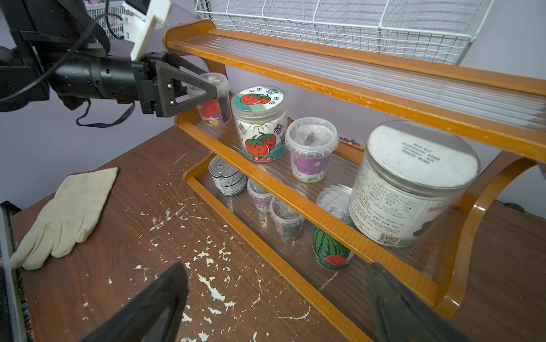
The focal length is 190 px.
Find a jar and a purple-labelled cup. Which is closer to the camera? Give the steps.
Jar: at (260, 129), depth ≈ 27.0 cm
Purple-labelled cup: at (310, 160), depth ≈ 24.4 cm
Compare the depths: 24.4 < 27.0
Answer: purple-labelled cup
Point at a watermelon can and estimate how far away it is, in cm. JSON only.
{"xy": [331, 250], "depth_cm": 27.9}
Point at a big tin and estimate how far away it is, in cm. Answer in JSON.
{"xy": [408, 193], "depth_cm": 15.6}
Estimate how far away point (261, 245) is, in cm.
35.8
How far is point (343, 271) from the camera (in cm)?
33.7
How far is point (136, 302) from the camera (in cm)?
7.0
